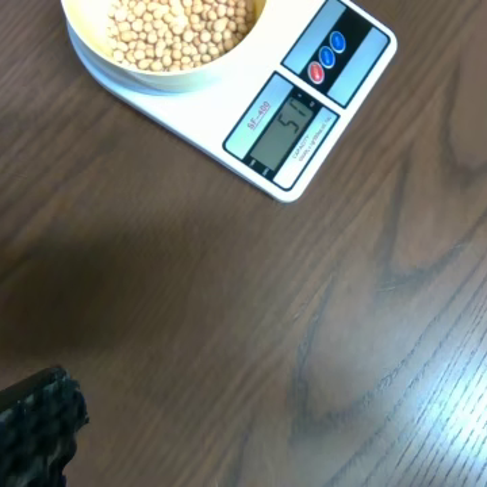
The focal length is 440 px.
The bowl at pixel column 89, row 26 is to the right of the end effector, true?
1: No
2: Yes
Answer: 1
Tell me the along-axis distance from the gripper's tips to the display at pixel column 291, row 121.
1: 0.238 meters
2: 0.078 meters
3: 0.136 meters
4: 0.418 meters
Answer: 1
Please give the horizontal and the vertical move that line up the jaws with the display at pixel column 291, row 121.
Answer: right by 0.001 meters / up by 0.015 meters
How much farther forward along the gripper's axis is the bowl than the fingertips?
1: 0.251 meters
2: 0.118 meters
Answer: 1
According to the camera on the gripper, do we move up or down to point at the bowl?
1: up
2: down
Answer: 1
